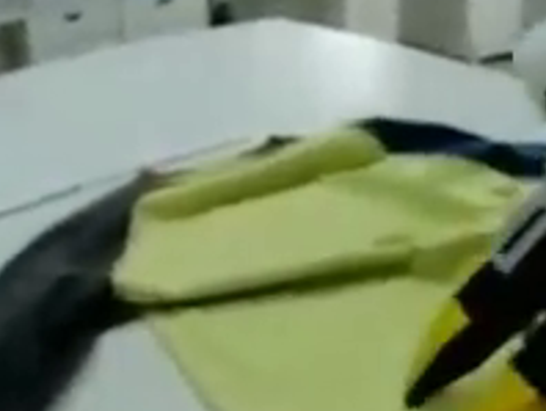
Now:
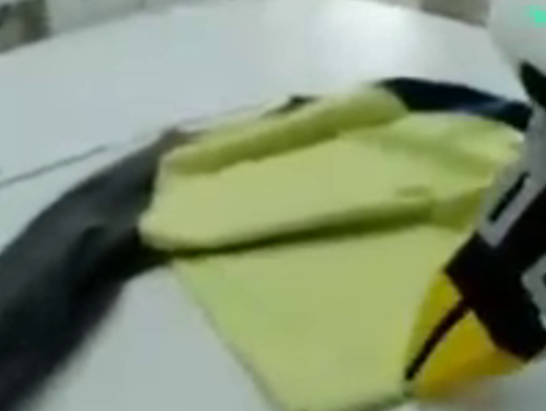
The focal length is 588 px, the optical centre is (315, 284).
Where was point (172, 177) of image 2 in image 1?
[147, 223]
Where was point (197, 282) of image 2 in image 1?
[172, 337]
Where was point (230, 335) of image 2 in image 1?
[209, 392]
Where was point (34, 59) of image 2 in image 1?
[13, 88]
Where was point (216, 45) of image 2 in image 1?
[194, 79]
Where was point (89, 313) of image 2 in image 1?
[62, 368]
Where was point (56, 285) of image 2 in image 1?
[31, 337]
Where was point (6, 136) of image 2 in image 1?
out of view
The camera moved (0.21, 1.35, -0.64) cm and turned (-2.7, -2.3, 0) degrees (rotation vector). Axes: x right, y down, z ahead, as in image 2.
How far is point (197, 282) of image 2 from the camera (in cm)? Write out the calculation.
Match in image 1: (172, 337)
Lens distortion: small
Without the rotation = (172, 337) rotated by (2.7, 2.3, 0) degrees = (197, 309)
Shift in y = 309 − 282 = 27 px
Pixels from centre = 309 − 284 = 25 px
Depth = (focal length × move down − pixels from centre × move ahead) / shift = (588 × 1.35 − 25 × (-0.64)) / 27 = (793.8 − (-16)) / 27 = 809.8 / 27 = 30.0 cm
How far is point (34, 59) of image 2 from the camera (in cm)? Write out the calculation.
Match in image 1: (13, 88)
Lens distortion: too large to triangulate
Depth by eye ≈ 79.8 cm
